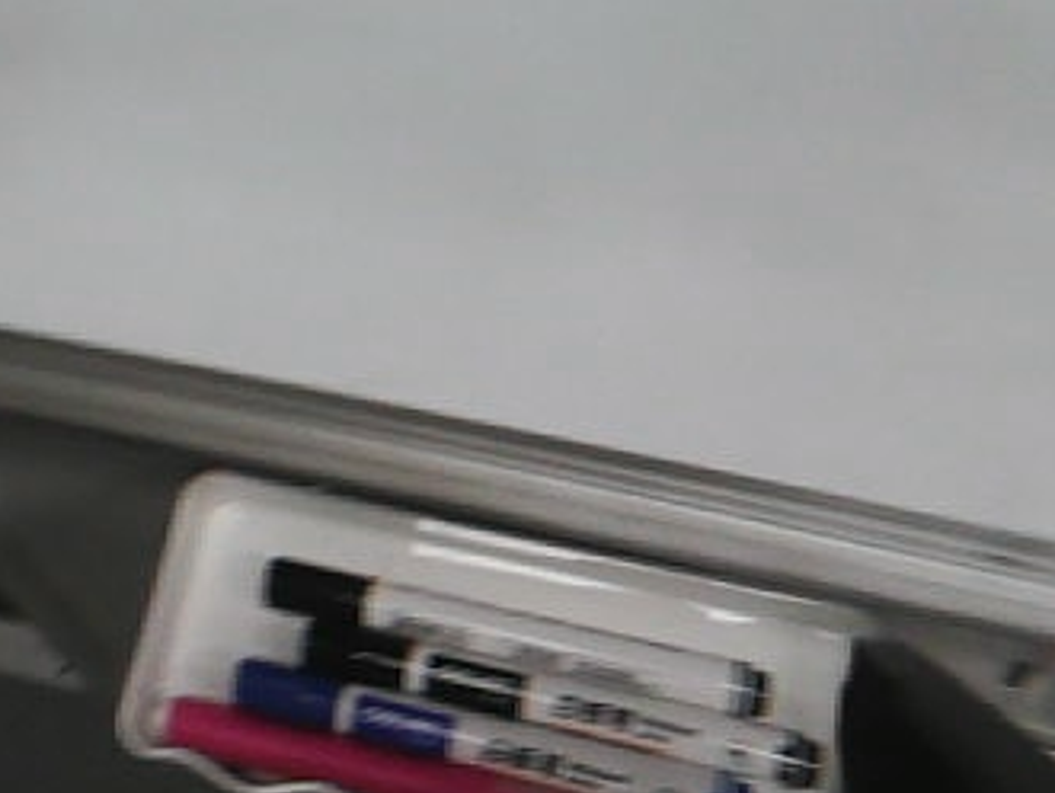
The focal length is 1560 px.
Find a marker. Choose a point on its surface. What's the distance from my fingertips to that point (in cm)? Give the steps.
Where the fingertips would meet: at (415, 762), depth ≈ 11.7 cm
Marker: at (730, 689), depth ≈ 42.5 cm
Ahead = object depth - fingertip depth = 42.5 - 11.7 = 30.8 cm
Right of the fingertips ≈ 8.7 cm
Down from the fingertips ≈ 6.3 cm
Distance = √(ahead² + right² + down²) = √(30.8² + 8.7² + 6.3²) = 32.6 cm
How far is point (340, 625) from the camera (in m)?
0.445
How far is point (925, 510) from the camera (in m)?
0.281
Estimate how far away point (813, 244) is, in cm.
26.9
